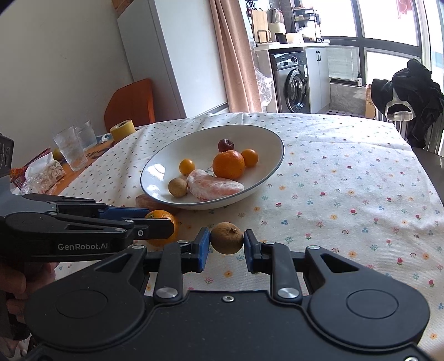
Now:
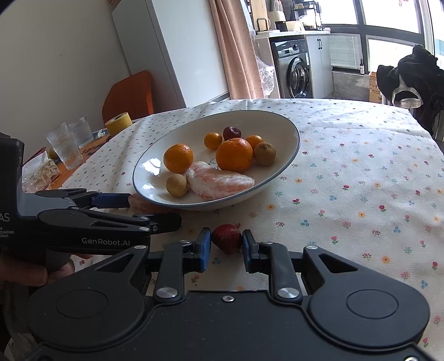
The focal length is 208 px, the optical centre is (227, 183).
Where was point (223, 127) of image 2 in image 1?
[218, 140]
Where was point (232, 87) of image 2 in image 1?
[231, 98]
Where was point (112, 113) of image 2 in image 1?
[114, 119]
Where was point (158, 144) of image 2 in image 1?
[162, 153]
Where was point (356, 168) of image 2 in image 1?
[334, 178]
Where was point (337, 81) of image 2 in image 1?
[335, 93]
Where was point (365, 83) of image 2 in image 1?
[362, 95]
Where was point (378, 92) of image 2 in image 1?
[373, 105]
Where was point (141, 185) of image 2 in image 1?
[147, 187]
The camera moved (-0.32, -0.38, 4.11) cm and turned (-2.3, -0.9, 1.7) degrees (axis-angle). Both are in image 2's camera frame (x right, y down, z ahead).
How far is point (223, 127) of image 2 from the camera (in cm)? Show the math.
Match in image 1: (218, 140)
Lens distortion: small
Corrected for the turn = (218, 140) rotated by (2.3, 0.9, -1.7) degrees = (220, 131)
Disparity in y = 131 − 127 = 4 px, too small to triangulate
Depth by eye ≈ 31.3 cm
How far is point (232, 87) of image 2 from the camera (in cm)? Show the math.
Match in image 1: (231, 98)
Lens distortion: too large to triangulate
Depth by eye ≈ 115.0 cm
